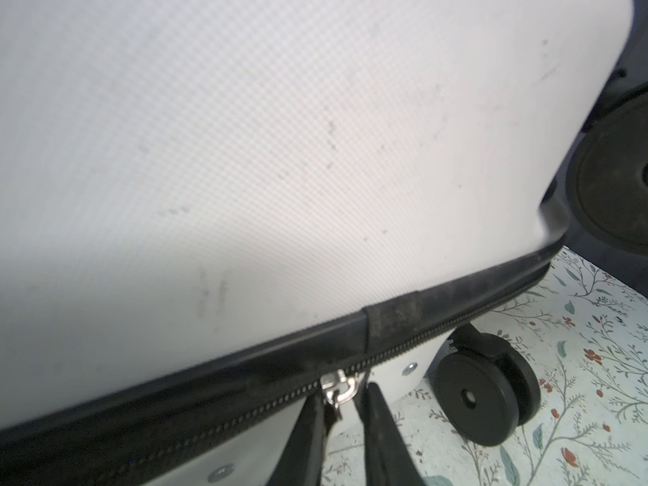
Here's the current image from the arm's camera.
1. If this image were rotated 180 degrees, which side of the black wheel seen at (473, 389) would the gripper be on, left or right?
right
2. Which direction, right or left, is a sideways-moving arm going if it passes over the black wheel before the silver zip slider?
left
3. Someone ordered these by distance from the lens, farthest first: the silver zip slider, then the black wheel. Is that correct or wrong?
wrong
